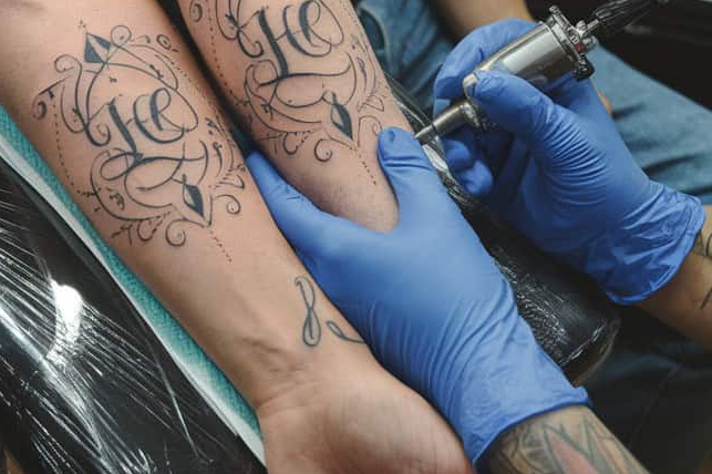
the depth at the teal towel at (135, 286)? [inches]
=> Approximately 34.8 in.
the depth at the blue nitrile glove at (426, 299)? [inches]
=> Approximately 34.2 in.
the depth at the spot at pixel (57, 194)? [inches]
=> Approximately 35.9 in.
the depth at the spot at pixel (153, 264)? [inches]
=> Approximately 34.6 in.
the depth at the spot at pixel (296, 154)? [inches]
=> Approximately 36.9 in.
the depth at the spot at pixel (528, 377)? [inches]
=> Approximately 33.2 in.
